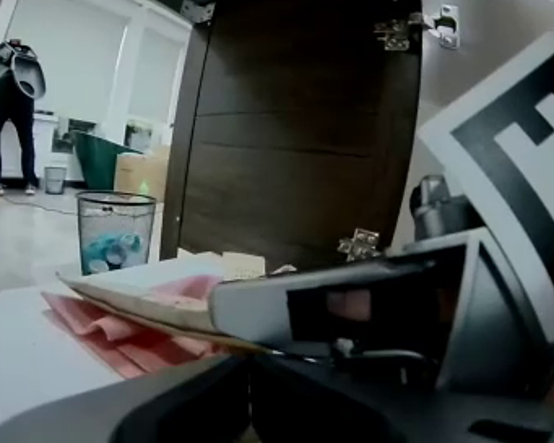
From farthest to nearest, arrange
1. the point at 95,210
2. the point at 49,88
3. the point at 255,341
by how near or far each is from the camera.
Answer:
the point at 49,88 > the point at 95,210 > the point at 255,341

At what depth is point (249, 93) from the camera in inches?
15.12

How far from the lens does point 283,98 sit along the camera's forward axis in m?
0.355

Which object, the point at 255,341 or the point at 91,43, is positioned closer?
the point at 255,341

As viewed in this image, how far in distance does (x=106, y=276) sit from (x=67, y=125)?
3.646 m

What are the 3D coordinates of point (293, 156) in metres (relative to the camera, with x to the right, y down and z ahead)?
(0.024, -0.094, 0.351)

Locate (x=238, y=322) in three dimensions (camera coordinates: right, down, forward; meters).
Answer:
(-0.019, 0.051, 0.116)

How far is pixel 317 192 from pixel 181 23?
4.505 meters

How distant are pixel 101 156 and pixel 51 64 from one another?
1548 mm

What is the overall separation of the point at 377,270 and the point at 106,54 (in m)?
4.176

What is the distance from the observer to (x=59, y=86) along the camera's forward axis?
220.1 cm

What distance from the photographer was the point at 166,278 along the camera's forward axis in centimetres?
28.0

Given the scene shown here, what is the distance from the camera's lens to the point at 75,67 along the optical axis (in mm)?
2288

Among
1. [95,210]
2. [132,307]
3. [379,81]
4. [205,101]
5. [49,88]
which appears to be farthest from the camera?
[49,88]

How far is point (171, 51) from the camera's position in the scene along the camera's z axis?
340.2 centimetres

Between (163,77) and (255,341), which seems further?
(163,77)

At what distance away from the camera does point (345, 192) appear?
31.7 cm

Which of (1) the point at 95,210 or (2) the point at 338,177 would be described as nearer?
(2) the point at 338,177

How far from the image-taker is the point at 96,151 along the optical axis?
7.254ft

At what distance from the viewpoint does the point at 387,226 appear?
0.956 ft

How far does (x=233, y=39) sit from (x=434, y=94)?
35.6cm

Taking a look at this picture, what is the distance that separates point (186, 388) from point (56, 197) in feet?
8.719

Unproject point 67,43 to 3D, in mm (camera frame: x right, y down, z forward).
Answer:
(-2562, -2374, 2079)
